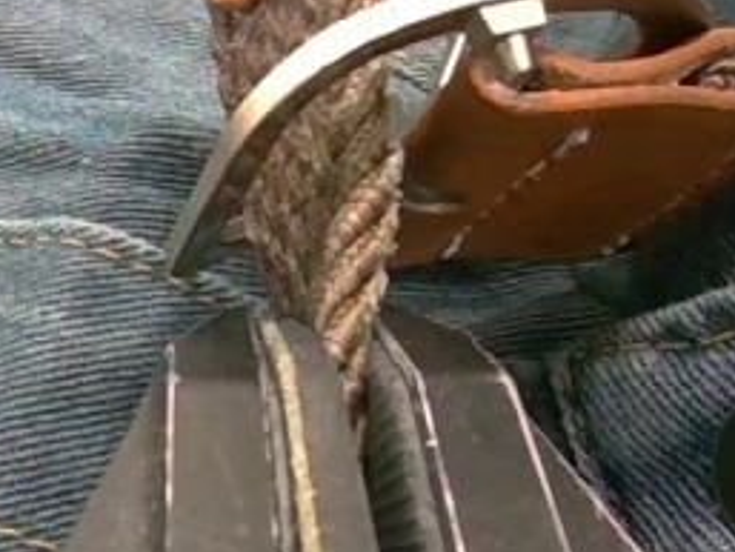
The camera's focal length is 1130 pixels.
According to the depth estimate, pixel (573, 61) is 96 mm from the camera.
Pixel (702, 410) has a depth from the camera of 99 mm.
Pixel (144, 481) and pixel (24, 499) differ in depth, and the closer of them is pixel (144, 481).
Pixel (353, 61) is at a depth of 83 mm.
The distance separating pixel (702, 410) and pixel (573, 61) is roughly 32 mm.
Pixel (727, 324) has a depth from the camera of 99 mm.
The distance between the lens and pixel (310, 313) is 84 mm.
